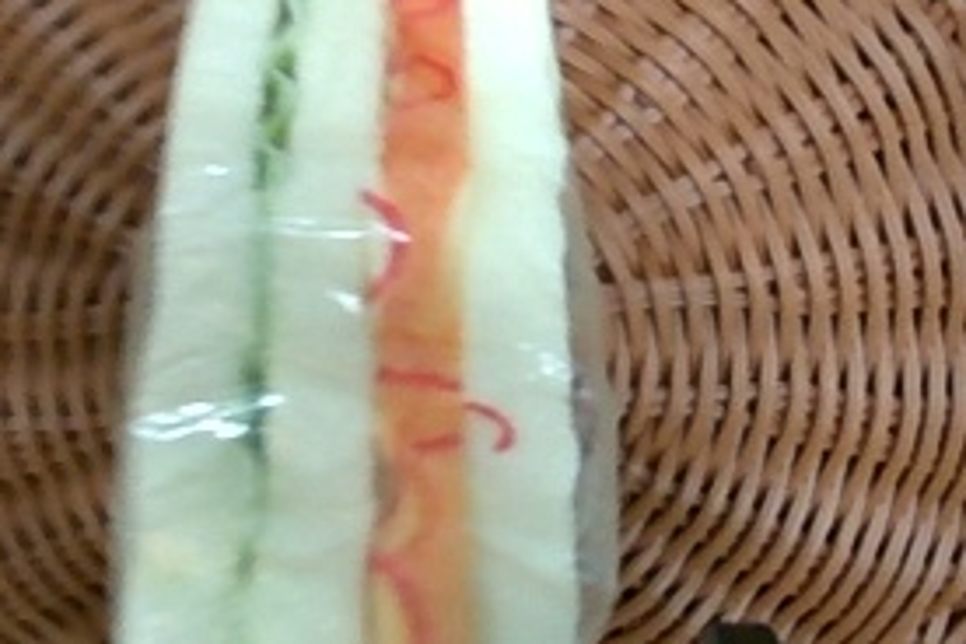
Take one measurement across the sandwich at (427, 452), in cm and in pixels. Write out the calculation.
True size ≈ 5.4 cm
Edges: (122, 438), (611, 462)
Apparent size = √((611 - 122)² + (462 - 438)²) = 490 px
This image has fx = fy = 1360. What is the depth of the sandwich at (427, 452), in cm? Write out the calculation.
Depth = focal length × true size / apparent size = 1360 × 5.4 / 490 = 15.0 cm
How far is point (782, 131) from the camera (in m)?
0.22
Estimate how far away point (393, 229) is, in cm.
15.2
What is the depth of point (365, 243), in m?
0.15
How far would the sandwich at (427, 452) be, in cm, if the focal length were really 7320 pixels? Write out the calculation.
Depth = focal length × true size / apparent size = 7320 × 5.4 / 490 = 80.7 cm
